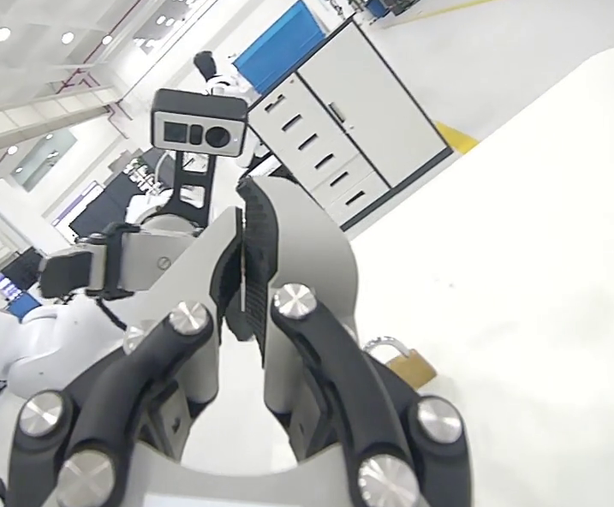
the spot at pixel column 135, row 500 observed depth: 0.06 metres
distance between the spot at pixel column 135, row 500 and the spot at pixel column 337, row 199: 2.20 metres
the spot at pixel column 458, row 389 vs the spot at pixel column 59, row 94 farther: the spot at pixel column 59, row 94
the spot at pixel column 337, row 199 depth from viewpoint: 2.23 metres
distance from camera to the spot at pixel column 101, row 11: 4.75 metres
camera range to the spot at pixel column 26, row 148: 4.82 metres
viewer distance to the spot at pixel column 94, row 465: 0.06 metres
